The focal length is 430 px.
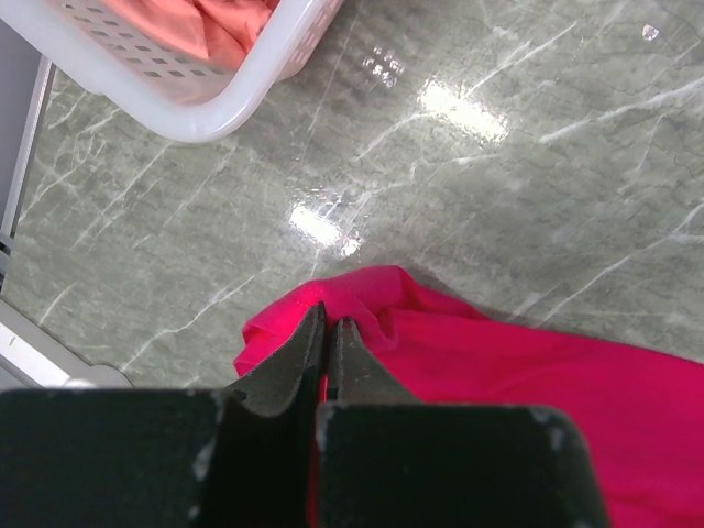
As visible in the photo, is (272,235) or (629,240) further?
(272,235)

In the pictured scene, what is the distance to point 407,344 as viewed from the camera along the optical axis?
0.238 meters

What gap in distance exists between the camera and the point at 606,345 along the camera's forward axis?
0.239 meters

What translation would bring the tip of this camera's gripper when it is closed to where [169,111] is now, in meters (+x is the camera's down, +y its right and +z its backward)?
(-0.080, -0.066, -0.021)

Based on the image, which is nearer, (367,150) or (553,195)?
(553,195)

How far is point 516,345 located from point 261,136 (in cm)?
20.0

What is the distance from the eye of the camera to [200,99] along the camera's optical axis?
178 millimetres

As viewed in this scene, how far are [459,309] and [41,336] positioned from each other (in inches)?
13.65

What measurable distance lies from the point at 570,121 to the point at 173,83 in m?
0.196

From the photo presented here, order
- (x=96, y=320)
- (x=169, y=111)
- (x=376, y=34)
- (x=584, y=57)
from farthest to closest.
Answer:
1. (x=96, y=320)
2. (x=376, y=34)
3. (x=584, y=57)
4. (x=169, y=111)

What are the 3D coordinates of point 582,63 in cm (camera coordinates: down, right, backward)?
(-10.3, 11.8, -21.6)

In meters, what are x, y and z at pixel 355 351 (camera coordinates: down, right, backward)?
(0.020, 0.001, -0.103)

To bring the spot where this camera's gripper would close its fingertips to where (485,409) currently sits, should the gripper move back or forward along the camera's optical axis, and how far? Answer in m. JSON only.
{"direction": "back", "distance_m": 0.116}

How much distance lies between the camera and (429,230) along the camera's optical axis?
256 mm

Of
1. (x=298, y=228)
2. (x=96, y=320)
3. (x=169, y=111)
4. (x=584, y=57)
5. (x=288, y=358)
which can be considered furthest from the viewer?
(x=96, y=320)

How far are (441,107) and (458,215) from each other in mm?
61

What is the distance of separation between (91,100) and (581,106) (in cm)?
31.6

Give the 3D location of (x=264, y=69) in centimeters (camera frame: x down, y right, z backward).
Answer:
(-7.2, -3.2, -15.7)

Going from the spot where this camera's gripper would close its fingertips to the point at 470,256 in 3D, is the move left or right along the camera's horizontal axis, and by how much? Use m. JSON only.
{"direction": "right", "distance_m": 0.076}

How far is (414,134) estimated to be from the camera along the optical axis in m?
0.247

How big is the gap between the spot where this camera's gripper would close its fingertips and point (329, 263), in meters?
0.131

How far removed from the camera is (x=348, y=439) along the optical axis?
0.032m

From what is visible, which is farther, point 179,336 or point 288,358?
point 179,336

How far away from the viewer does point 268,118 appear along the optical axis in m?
0.269

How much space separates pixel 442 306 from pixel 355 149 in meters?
0.107

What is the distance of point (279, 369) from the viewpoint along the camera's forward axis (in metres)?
0.091

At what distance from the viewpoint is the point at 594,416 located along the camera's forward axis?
23.9 cm
